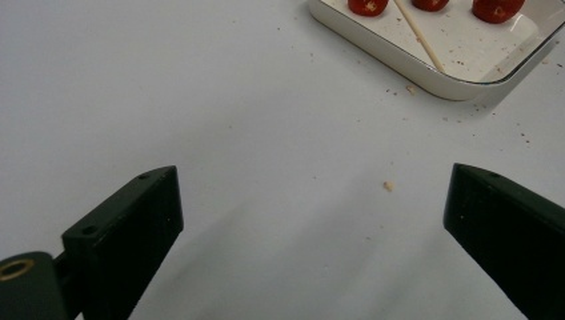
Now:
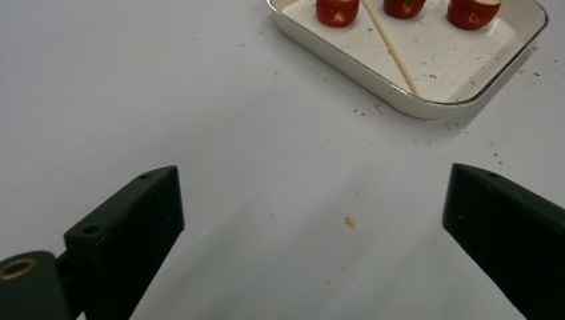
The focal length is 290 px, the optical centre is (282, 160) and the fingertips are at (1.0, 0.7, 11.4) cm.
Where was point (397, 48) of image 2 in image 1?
[425, 37]
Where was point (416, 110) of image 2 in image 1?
[446, 90]
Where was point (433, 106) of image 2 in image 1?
[463, 84]
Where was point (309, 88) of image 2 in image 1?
[343, 69]
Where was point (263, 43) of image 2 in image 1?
[297, 28]
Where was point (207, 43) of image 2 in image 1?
[244, 26]
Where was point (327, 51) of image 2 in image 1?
[360, 33]
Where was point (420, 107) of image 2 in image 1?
[450, 86]
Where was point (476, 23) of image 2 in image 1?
[501, 16]
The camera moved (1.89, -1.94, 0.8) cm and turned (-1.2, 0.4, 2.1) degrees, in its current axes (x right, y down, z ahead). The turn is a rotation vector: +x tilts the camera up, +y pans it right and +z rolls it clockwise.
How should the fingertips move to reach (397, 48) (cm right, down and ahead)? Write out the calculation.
Match in image 1: (425, 37)
Lens distortion: small
With the camera's turn undone = (425, 37) rotated by (1.2, -0.4, -2.1) degrees = (419, 25)
Shift in y = 25 − 48 = -23 px
Pixels from centre = 25 − 160 = -135 px
Depth = (focal length × move down − pixels from centre × move ahead) ÷ shift = (290 × (-1.94) − (-135) × 0.8) ÷ (-23) = (-562.6 − (-108)) ÷ (-23) = -454.6 ÷ (-23) = 19.8 cm
Right of the camera = (x − centre x) × depth ÷ focal length = (397 − 282) × 19.8 ÷ 290 = 7.9 cm
Down from the camera = (y − centre y) × depth ÷ focal length = (48 − 160) × 19.8 ÷ 290 = -7.6 cm
Offset = (right, down, depth) − fingertips = (7.9, -7.6, 19.8) − (1.0, 0.7, 11.4) = (6.9, -8.3, 8.4) cm
Would closing now pinch that exact spot? no
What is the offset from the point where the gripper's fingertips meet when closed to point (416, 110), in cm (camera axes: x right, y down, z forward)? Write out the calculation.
Match in image 1: (446, 90)
Lens distortion: small
With the camera's turn undone = (446, 90) rotated by (1.2, -0.4, -2.1) degrees = (441, 78)
Shift in y = 78 − 110 = -32 px
Pixels from centre = 78 − 160 = -82 px
Depth = (focal length × move down − pixels from centre × move ahead) ÷ shift = (290 × (-1.94) − (-82) × 0.8) ÷ (-32) = (-562.6 − (-65.6)) ÷ (-32) = -497 ÷ (-32) = 15.5 cm
Right of the camera = (x − centre x) × depth ÷ focal length = (416 − 282) × 15.5 ÷ 290 = 7.2 cm
Down from the camera = (y − centre y) × depth ÷ focal length = (110 − 160) × 15.5 ÷ 290 = -2.7 cm
Offset = (right, down, depth) − fingertips = (7.2, -2.7, 15.5) − (1.0, 0.7, 11.4) = (6.2, -3.4, 4.1) cm
Would closing now pinch that exact spot? no
